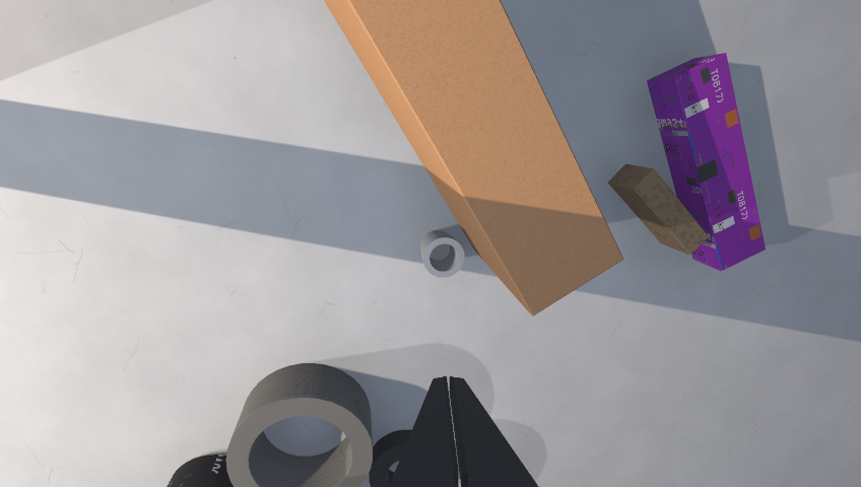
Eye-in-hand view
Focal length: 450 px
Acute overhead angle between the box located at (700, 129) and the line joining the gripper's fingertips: 65 degrees
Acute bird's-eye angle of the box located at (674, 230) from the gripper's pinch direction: 44 degrees
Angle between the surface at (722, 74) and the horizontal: 0 degrees
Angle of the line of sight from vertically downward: 18 degrees
